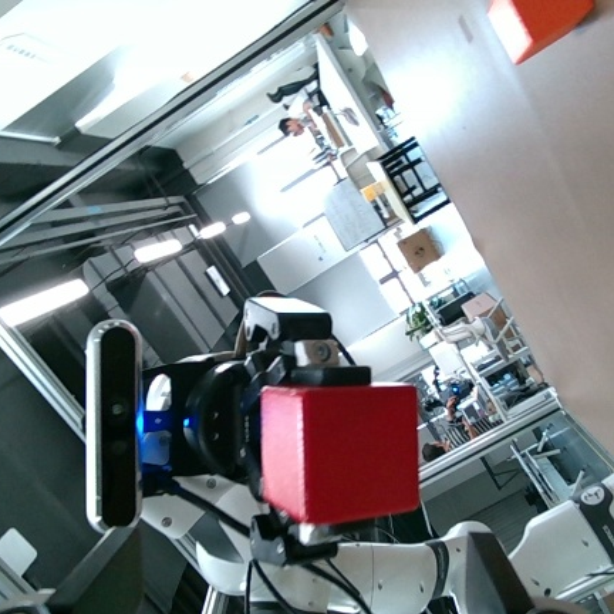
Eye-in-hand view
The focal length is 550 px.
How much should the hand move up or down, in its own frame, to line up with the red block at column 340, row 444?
up: 0.017 m
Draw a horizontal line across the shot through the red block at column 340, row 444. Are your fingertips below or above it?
below
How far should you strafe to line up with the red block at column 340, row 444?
right: 0.009 m
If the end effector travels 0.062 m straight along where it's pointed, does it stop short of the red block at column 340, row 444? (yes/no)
no
